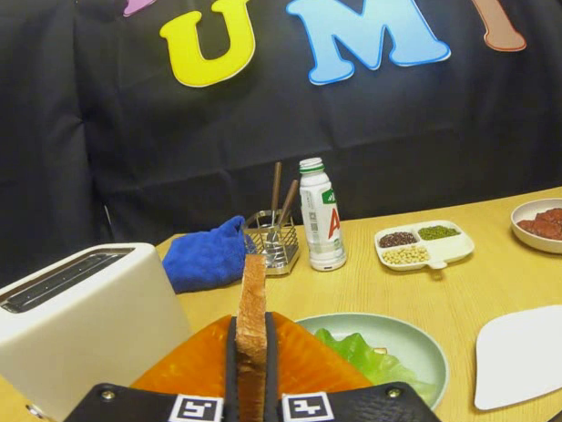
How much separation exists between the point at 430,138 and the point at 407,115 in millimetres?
78

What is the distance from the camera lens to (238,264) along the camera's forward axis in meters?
0.498

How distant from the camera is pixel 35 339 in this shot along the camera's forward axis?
0.133 m

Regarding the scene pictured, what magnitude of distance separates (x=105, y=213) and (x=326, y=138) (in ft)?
2.849

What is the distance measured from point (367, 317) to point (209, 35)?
2.709 feet

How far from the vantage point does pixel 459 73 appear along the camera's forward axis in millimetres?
516

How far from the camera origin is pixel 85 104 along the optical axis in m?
0.846

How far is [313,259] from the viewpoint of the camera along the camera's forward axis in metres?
0.496

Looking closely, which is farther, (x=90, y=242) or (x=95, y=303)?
(x=90, y=242)

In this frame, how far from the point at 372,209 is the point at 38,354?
69.1 centimetres

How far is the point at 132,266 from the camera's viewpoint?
0.780ft

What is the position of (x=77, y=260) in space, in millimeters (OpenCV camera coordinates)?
(-212, 63, 258)

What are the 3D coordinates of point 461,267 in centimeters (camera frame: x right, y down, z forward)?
(27.0, 9.8, 37.9)

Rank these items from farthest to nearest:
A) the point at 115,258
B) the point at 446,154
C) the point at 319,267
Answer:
1. the point at 446,154
2. the point at 319,267
3. the point at 115,258

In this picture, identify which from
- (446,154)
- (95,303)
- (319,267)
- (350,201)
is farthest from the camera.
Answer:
(350,201)

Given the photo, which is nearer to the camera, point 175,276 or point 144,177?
point 175,276

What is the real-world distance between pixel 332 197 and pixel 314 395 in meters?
0.402

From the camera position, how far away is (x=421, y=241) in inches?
18.43

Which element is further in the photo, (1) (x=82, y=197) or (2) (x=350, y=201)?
(1) (x=82, y=197)

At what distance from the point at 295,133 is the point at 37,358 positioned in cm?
68.3

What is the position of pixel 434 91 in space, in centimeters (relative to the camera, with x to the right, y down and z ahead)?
(35.0, -29.7, 55.0)

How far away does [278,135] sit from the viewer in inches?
27.70

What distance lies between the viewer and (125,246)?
27.5cm
